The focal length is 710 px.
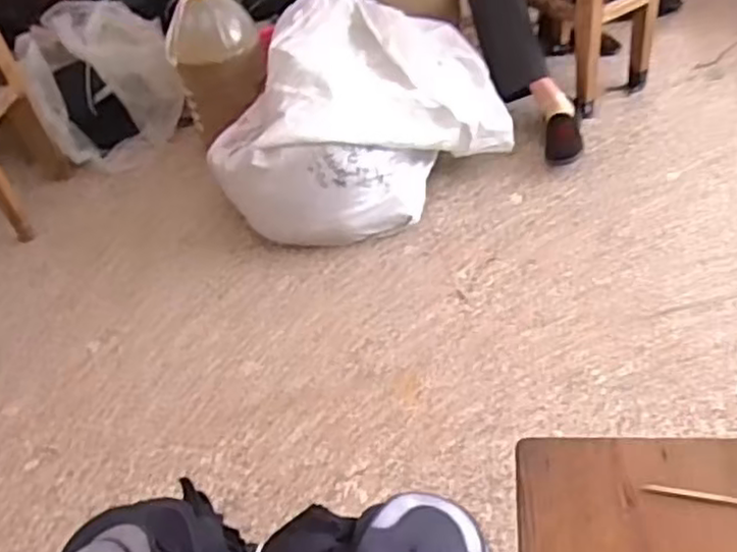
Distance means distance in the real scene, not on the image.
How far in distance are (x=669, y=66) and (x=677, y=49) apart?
0.10 m

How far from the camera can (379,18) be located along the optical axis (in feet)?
5.01

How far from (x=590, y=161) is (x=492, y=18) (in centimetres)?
41.5

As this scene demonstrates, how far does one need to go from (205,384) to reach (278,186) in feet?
1.25

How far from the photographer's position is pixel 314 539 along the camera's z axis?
86.9 cm

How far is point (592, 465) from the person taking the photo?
517 millimetres

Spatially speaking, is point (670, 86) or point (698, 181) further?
point (670, 86)

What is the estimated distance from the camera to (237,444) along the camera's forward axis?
1.08m

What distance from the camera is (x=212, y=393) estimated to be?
116.2cm

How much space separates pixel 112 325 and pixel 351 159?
51.8 cm

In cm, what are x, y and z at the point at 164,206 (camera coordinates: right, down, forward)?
(-44.2, -15.1, 158.3)

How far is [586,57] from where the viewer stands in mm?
1542

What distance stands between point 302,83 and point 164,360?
0.56m

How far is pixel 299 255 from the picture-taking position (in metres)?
1.39

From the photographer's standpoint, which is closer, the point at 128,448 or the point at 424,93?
the point at 128,448

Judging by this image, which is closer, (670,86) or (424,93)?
(424,93)

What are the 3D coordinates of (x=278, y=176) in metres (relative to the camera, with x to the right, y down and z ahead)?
(-0.160, -0.178, 1.295)

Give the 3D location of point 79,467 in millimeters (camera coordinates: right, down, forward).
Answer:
(-431, 288, 1082)

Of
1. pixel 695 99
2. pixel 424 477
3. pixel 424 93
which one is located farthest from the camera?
pixel 695 99

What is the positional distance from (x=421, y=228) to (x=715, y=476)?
3.102ft

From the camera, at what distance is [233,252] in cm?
143.2

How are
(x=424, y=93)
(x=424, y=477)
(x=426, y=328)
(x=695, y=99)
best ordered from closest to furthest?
(x=424, y=477), (x=426, y=328), (x=424, y=93), (x=695, y=99)

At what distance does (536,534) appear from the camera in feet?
1.59
